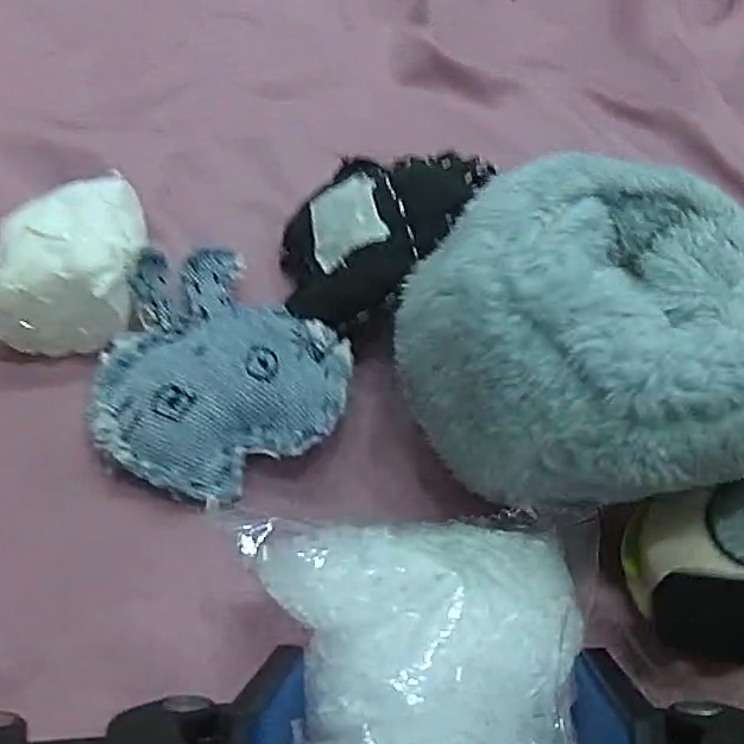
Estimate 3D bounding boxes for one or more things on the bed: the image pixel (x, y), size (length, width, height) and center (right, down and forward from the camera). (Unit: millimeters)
blue denim bunny toy: [206, 382]; [71, 61, 19]; [-37, 0, 225] mm

